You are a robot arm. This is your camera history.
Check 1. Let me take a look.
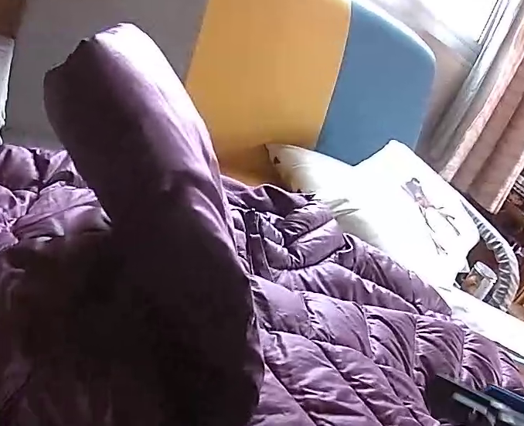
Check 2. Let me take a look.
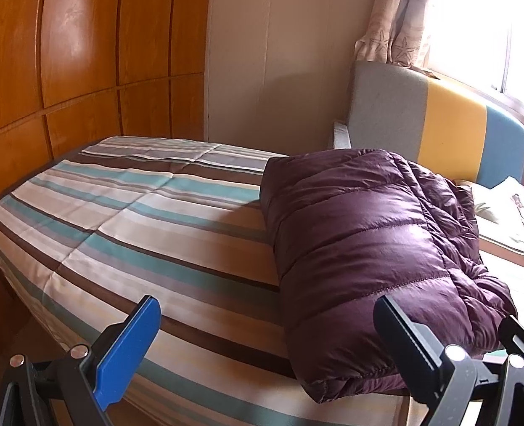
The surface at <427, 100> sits 930 millimeters from the camera.
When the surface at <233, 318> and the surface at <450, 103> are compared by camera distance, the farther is the surface at <450, 103>.
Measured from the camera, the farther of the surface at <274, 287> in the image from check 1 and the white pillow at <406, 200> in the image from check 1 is the white pillow at <406, 200> in the image from check 1.
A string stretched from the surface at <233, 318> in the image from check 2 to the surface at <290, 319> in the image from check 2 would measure 82 millimeters.
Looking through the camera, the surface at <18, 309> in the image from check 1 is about 119 millimeters away.
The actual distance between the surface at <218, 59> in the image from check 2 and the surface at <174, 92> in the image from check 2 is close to 388 millimeters.
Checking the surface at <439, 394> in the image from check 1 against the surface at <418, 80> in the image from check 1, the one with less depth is the surface at <439, 394> in the image from check 1.
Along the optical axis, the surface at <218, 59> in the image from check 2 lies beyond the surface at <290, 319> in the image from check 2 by 1202 millimeters.
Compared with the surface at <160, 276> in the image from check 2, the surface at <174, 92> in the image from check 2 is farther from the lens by 944 millimeters.
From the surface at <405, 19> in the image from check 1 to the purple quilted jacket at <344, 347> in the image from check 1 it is 1504 millimeters.
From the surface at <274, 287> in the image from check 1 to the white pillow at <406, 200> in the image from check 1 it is 680 millimeters.
